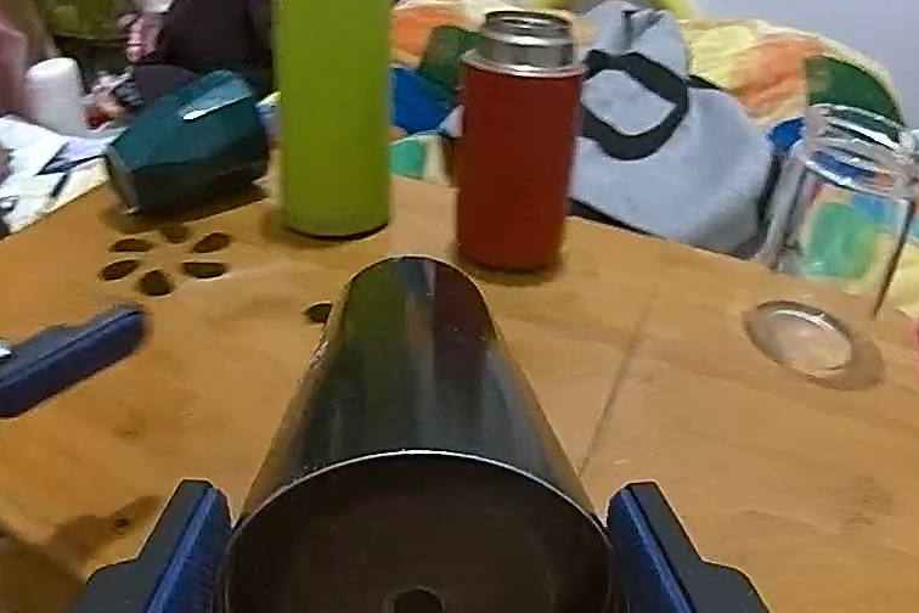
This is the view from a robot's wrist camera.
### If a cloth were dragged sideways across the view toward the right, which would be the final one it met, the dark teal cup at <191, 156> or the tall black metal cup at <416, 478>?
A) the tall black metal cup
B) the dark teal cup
A

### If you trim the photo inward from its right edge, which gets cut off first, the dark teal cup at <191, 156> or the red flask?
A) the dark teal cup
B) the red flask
B

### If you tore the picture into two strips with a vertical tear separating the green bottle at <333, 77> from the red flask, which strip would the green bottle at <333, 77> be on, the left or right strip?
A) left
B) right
A

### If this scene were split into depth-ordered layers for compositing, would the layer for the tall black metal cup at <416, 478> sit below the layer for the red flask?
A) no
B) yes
A

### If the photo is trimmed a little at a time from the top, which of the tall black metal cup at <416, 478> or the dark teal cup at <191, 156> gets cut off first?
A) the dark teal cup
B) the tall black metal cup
A

